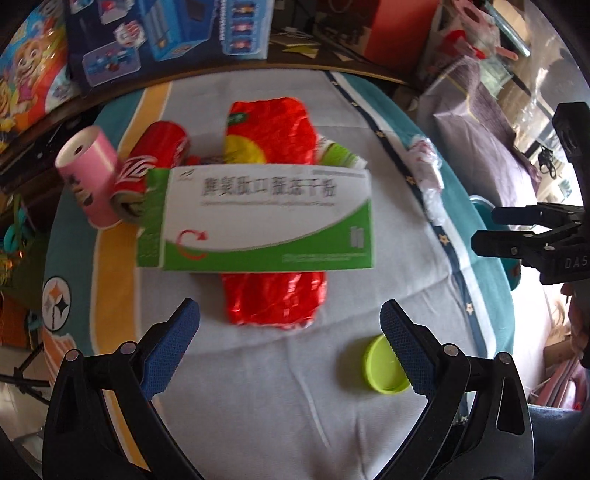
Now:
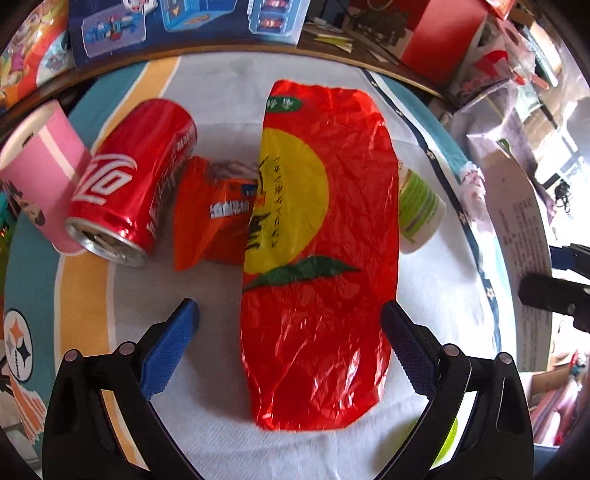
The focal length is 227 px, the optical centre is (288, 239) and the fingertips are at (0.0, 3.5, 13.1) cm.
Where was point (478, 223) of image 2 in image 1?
[424, 183]
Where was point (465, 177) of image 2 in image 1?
[413, 147]
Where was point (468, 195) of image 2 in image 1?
[412, 160]
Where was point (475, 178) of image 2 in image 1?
[421, 146]
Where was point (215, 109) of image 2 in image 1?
[202, 123]
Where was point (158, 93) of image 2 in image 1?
[158, 115]
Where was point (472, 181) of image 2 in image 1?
[419, 149]
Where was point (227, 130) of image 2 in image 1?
[212, 137]
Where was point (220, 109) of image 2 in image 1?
[206, 122]
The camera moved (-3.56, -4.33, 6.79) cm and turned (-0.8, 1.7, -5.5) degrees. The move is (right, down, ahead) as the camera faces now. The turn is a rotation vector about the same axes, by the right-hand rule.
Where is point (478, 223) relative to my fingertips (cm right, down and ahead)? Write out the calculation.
In image 1: (424, 183)
Lens distortion: too large to triangulate
Estimated depth: about 17.7 cm
Right of the camera: about 20.1 cm
Down from the camera: about -1.7 cm
Offset = (right, down, depth) - fingertips = (20.1, -1.7, 17.7) - (0.0, 3.5, 13.1) = (20.1, -5.2, 4.6) cm
Between the fingers? no
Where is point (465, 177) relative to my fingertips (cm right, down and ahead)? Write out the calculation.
In image 1: (413, 147)
Lens distortion: too large to triangulate
Estimated depth: about 20.8 cm
Right of the camera: about 21.9 cm
Down from the camera: about -7.7 cm
Offset = (right, down, depth) - fingertips = (21.9, -7.7, 20.8) - (0.0, 3.5, 13.1) = (21.9, -11.2, 7.7) cm
Between the fingers? no
